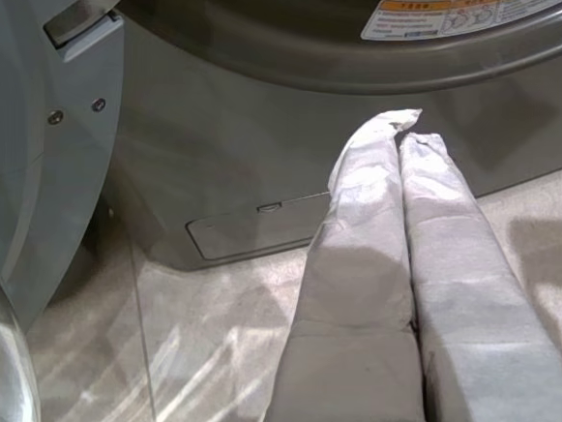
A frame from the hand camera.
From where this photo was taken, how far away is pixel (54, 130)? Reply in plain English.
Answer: Seen from the camera, pixel (54, 130) lies at a depth of 295 mm.
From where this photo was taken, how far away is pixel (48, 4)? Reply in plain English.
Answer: Seen from the camera, pixel (48, 4) lies at a depth of 252 mm.
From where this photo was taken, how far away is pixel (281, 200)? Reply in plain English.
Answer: Seen from the camera, pixel (281, 200) lies at a depth of 627 mm.
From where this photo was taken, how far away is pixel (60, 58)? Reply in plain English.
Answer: Seen from the camera, pixel (60, 58) lies at a depth of 273 mm.
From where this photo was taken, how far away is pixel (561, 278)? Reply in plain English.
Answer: Seen from the camera, pixel (561, 278) lies at a depth of 728 mm.
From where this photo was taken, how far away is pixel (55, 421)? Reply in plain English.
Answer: Seen from the camera, pixel (55, 421) lies at a depth of 706 mm.
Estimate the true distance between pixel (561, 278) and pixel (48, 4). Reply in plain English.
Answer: The estimated distance from pixel (48, 4) to pixel (561, 278) is 661 mm.
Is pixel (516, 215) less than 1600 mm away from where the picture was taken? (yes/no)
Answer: yes
